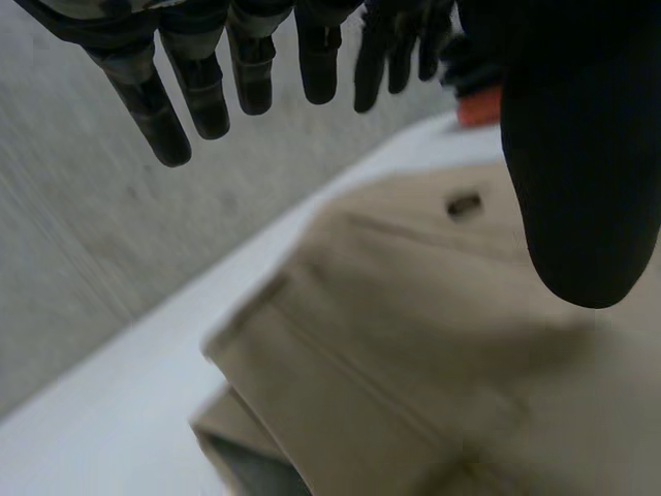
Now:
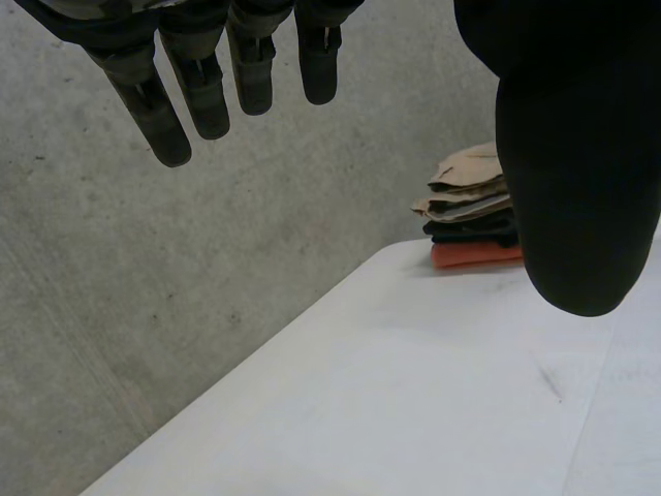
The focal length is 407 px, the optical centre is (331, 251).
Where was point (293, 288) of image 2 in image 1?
[298, 171]
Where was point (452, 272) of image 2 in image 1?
[484, 130]
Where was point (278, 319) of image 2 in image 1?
[280, 204]
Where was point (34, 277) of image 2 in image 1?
out of view
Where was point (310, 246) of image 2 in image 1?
[316, 123]
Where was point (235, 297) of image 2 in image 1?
[229, 175]
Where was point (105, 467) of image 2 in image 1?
[90, 350]
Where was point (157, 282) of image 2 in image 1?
[132, 152]
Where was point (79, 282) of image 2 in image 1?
[35, 145]
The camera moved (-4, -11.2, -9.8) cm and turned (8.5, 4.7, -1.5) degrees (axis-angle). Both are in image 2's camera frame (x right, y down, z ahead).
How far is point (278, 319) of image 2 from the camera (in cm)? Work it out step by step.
Match in image 1: (280, 204)
Lens distortion: small
Without the rotation = (280, 204) rotated by (-8.5, -4.7, 1.5) degrees = (247, 263)
Disparity in y = 263 − 319 = -56 px
Pixels from centre = 263 − 251 = 12 px
Depth = (focal length × move down − pixels from centre × move ahead) / disparity = (407 × (-11.2) − 12 × (-9.8)) / (-56) = (-4558.4 − (-117.6)) / (-56) = -4440.8 / (-56) = 79.3 cm
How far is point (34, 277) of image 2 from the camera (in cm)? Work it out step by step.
Match in image 1: out of view, so can't triangulate
Depth ≈ 53.5 cm
